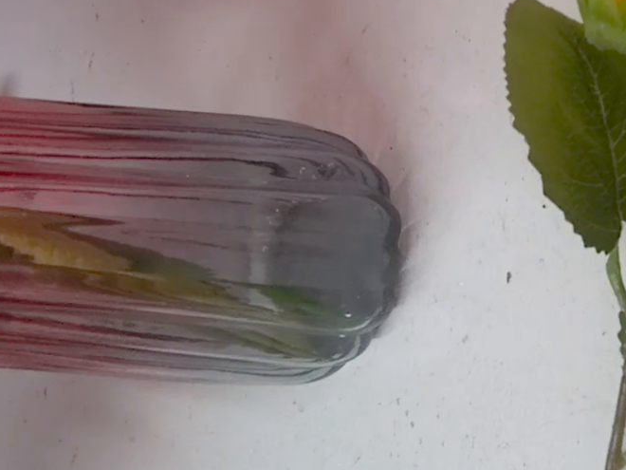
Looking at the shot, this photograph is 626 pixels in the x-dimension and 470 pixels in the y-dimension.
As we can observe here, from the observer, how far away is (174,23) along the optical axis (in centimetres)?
44.1

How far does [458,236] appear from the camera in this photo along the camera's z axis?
0.847 feet

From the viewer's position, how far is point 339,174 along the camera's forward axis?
0.260 meters

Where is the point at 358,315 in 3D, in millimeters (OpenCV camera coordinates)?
(20, 30, 265)

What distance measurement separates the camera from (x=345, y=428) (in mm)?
298

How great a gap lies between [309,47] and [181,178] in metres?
0.139

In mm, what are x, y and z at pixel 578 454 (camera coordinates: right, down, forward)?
(92, 73, 210)

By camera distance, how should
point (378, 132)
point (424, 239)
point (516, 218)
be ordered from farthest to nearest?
point (378, 132) > point (424, 239) > point (516, 218)

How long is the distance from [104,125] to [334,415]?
152 millimetres

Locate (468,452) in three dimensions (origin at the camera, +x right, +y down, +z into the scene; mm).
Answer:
(61, 80, 246)

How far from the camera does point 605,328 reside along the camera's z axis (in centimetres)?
20.5

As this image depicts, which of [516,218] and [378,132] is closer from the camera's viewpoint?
[516,218]

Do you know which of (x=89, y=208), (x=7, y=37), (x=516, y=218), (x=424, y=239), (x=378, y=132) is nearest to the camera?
(x=89, y=208)

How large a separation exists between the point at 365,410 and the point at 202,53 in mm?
228

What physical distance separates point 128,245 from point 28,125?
0.040 m

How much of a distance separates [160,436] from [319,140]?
0.218 metres

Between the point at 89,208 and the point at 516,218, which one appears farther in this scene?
the point at 516,218

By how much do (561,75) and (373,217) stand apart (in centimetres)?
10.1

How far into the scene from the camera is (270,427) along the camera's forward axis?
0.338 metres

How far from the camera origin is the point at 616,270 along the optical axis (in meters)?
0.187

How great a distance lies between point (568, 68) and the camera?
0.616ft

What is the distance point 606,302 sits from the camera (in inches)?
8.08
